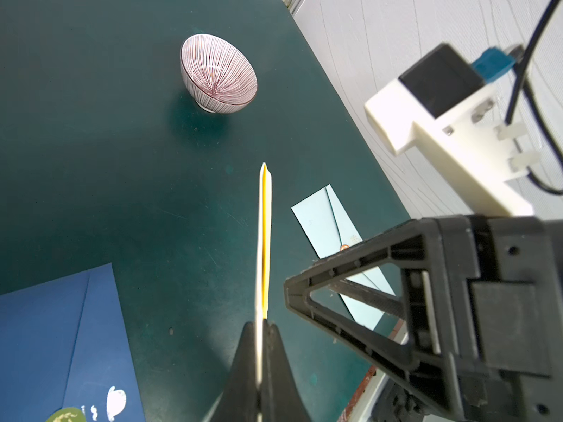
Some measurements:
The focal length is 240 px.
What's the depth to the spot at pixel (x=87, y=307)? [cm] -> 20.4 centimeters
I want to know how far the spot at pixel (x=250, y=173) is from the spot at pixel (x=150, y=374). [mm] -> 254 millimeters
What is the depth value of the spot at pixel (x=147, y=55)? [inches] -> 12.7 inches
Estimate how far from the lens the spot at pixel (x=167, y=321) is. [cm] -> 23.8 centimeters
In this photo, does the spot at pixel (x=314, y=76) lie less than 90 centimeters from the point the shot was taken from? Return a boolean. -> true
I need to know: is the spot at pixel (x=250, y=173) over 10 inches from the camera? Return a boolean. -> true
